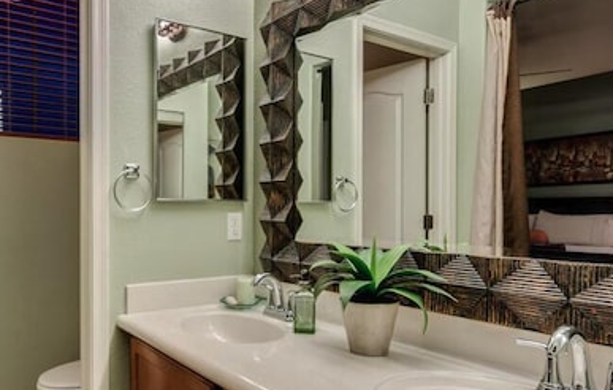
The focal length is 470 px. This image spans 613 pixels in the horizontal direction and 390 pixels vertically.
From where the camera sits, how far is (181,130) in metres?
1.72

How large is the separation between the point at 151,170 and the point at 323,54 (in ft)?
2.43

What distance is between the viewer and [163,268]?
1.68 meters

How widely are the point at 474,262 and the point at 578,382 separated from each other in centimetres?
34

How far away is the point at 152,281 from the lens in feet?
5.39

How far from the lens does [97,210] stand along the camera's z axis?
1.50m

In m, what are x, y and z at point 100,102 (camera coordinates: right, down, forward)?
(-0.70, -0.31, 1.50)

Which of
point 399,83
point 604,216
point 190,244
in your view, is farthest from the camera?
point 190,244

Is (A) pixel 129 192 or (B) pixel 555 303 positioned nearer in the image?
(B) pixel 555 303

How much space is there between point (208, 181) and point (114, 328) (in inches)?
25.2

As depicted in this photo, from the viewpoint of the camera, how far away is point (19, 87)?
2250mm

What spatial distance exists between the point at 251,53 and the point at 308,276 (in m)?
0.94

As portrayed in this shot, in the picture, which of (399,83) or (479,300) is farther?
(399,83)

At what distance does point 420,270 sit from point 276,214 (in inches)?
26.4

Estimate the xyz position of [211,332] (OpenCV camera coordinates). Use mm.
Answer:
(-337, 479, 1611)

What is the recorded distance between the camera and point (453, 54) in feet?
4.46

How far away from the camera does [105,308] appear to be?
1.52 m

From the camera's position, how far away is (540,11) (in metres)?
1.22

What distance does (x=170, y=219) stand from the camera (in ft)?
5.57

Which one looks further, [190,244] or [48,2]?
[48,2]

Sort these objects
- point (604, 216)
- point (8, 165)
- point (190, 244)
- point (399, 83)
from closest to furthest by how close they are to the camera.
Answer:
1. point (604, 216)
2. point (399, 83)
3. point (190, 244)
4. point (8, 165)

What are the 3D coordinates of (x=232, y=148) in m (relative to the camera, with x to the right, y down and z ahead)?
(-0.31, -0.19, 1.87)

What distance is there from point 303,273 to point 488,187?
0.68 m
